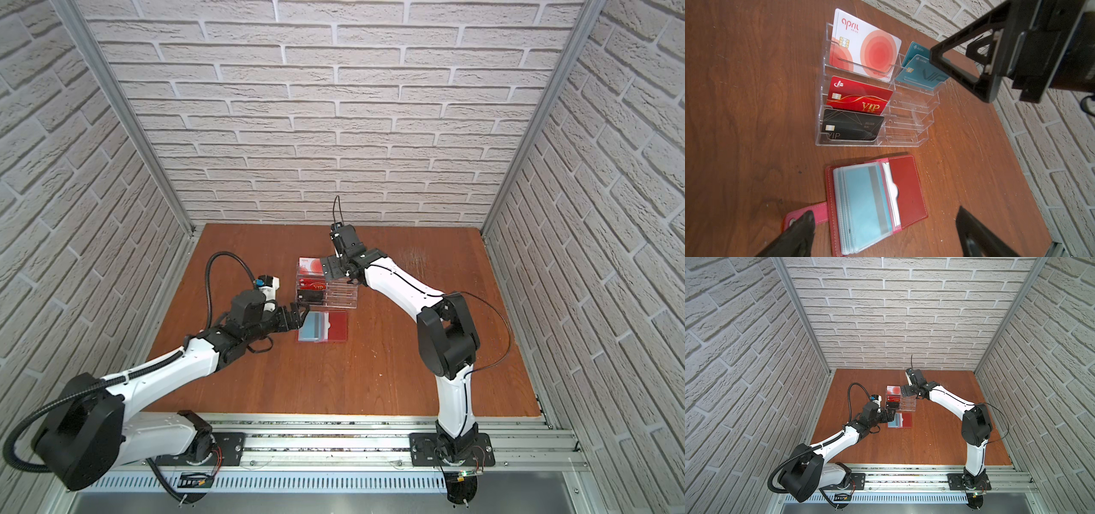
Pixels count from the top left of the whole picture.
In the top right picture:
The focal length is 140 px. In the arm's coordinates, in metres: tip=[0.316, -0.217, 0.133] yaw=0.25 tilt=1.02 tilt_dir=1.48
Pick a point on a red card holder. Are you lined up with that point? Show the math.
Red card holder: at (907, 189)
Where the gripper would land if lowered straight down: (843, 215)
Error right in the image ≈ 0.104 m
Error up in the image ≈ 0.034 m
Image right, in the arm's axes = (cos(yaw), sin(yaw)) = (cos(0.25), sin(0.25)) = (0.969, 0.247)
Image up, in the arm's axes = (-sin(yaw), cos(yaw)) = (-0.247, 0.969)
Move = error right · image right + error up · image up = 0.104 · (0.969, 0.247) + 0.034 · (-0.247, 0.969) = (0.092, 0.059) m
Target = tip + move = (0.316, -0.217) + (0.092, 0.059) = (0.408, -0.158) m
Distance to move = √(0.092² + 0.059²) = 0.109 m
Lined up (within 0.02 m)? 0.109 ≥ 0.02, so no
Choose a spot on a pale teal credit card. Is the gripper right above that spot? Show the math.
Pale teal credit card: at (862, 200)
Where the gripper would land if lowered straight down: (843, 215)
Error right in the image ≈ 0.024 m
Error up in the image ≈ 0.016 m
Image right, in the arm's axes = (cos(yaw), sin(yaw)) = (cos(0.25), sin(0.25)) = (0.969, 0.247)
Image up, in the arm's axes = (-sin(yaw), cos(yaw)) = (-0.247, 0.969)
Move = error right · image right + error up · image up = 0.024 · (0.969, 0.247) + 0.016 · (-0.247, 0.969) = (0.019, 0.021) m
Target = tip + move = (0.316, -0.217) + (0.019, 0.021) = (0.335, -0.196) m
Distance to move = √(0.019² + 0.021²) = 0.028 m
Lined up (within 0.02 m)? 0.028 ≥ 0.02, so no
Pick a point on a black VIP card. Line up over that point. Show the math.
Black VIP card: at (851, 127)
Where the gripper would land if lowered straight down: (843, 215)
Error right in the image ≈ -0.006 m (measured in the arm's xy plane; from this camera angle, the point appears right of the landing spot)
Error up in the image ≈ 0.105 m
Image right, in the arm's axes = (cos(yaw), sin(yaw)) = (cos(0.25), sin(0.25)) = (0.969, 0.247)
Image up, in the arm's axes = (-sin(yaw), cos(yaw)) = (-0.247, 0.969)
Move = error right · image right + error up · image up = -0.006 · (0.969, 0.247) + 0.105 · (-0.247, 0.969) = (-0.032, 0.100) m
Target = tip + move = (0.316, -0.217) + (-0.032, 0.100) = (0.284, -0.117) m
Distance to move = √((-0.032)² + 0.100²) = 0.105 m
Lined up before moving (within 0.02 m)? 0.105 ≥ 0.02, so no
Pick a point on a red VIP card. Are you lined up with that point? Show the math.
Red VIP card: at (858, 98)
Where the gripper would land if lowered straight down: (843, 215)
Error right in the image ≈ -0.008 m (measured in the arm's xy plane; from this camera angle, the point appears right of the landing spot)
Error up in the image ≈ 0.134 m
Image right, in the arm's axes = (cos(yaw), sin(yaw)) = (cos(0.25), sin(0.25)) = (0.969, 0.247)
Image up, in the arm's axes = (-sin(yaw), cos(yaw)) = (-0.247, 0.969)
Move = error right · image right + error up · image up = -0.008 · (0.969, 0.247) + 0.134 · (-0.247, 0.969) = (-0.041, 0.128) m
Target = tip + move = (0.316, -0.217) + (-0.041, 0.128) = (0.275, -0.089) m
Distance to move = √((-0.041)² + 0.128²) = 0.134 m
Lined up (within 0.02 m)? 0.134 ≥ 0.02, so no
